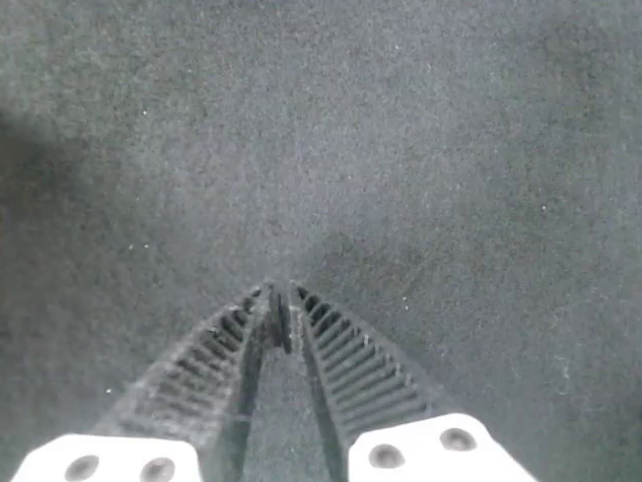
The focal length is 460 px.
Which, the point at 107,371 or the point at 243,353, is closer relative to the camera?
the point at 243,353

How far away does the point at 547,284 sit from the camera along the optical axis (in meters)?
0.15

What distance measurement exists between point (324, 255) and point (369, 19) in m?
0.07

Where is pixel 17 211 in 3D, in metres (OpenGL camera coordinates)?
(-0.090, 0.009, -0.136)

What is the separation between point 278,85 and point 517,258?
0.09 m

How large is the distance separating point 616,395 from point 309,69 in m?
0.14

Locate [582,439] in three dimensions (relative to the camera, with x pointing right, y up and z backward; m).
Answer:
(0.083, -0.063, -0.147)

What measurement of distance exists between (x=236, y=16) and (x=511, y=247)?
11.2 centimetres

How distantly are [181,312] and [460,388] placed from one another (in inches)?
3.52

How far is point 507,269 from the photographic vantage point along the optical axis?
0.15 meters

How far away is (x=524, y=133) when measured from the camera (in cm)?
14.7

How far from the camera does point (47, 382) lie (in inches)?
5.34

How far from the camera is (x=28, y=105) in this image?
0.14 metres

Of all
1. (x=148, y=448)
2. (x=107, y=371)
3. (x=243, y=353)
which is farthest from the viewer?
(x=107, y=371)

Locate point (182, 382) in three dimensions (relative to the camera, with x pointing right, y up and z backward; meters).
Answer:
(-0.028, -0.028, -0.094)

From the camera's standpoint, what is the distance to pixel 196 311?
0.457 ft

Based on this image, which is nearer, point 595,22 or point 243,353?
point 243,353

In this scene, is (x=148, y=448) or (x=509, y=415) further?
(x=509, y=415)

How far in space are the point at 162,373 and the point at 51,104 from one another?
0.09 m

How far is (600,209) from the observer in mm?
149

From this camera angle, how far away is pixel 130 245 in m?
0.14

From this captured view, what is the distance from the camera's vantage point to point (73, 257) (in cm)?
13.7

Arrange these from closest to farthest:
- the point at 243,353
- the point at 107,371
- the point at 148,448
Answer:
the point at 148,448
the point at 243,353
the point at 107,371
